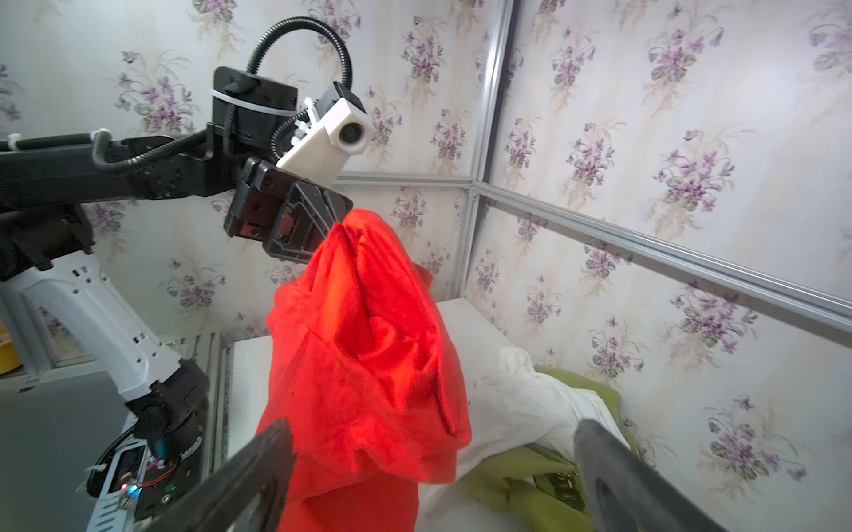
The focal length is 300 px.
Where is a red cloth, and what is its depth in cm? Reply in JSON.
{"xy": [365, 375], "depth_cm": 15.4}
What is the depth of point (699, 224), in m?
0.542
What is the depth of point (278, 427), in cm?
9.2
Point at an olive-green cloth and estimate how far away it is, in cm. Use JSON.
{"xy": [548, 505], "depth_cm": 42.4}
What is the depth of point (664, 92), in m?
0.572
